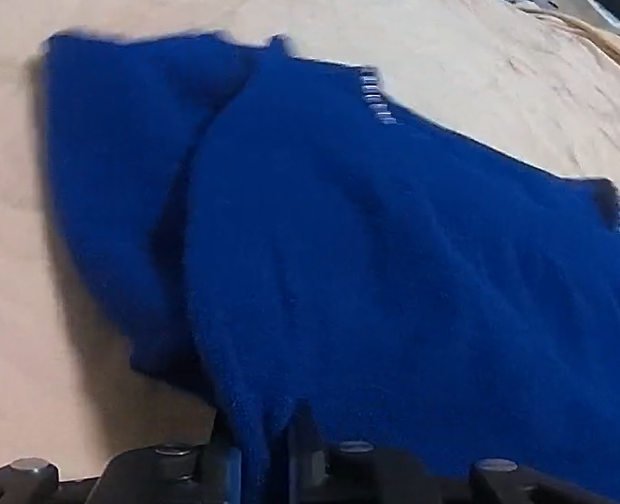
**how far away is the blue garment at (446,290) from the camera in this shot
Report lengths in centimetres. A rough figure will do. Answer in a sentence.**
From the viewpoint of this photo, the blue garment at (446,290) is 19 centimetres away.

